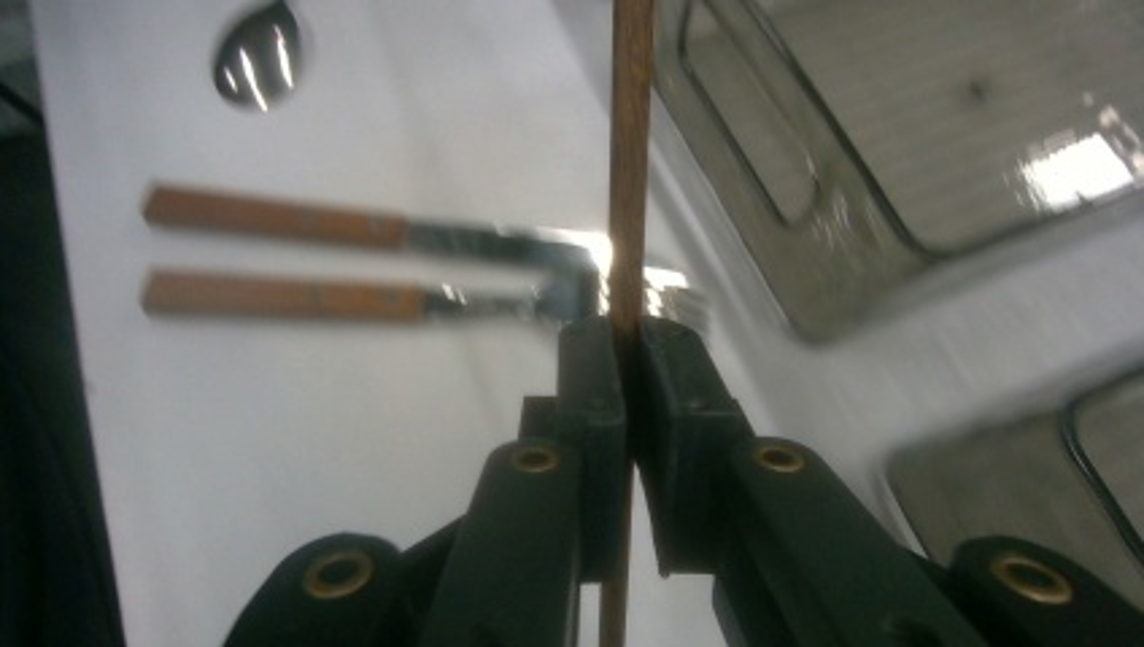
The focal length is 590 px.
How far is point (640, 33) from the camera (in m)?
0.075
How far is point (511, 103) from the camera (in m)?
0.247
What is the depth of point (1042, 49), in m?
0.259
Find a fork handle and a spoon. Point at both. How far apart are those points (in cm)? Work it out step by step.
Fork handle: at (179, 292), depth ~ 20.5 cm
Spoon: at (260, 49), depth ~ 25.1 cm
Difference across the image ~ 10.7 cm
Depth difference = 25.1 - 20.5 = 4.6 cm
Total distance = sqrt(difference across the image**2 + depth difference**2) = sqrt(10.7**2 + 4.6**2) = 11.6 cm
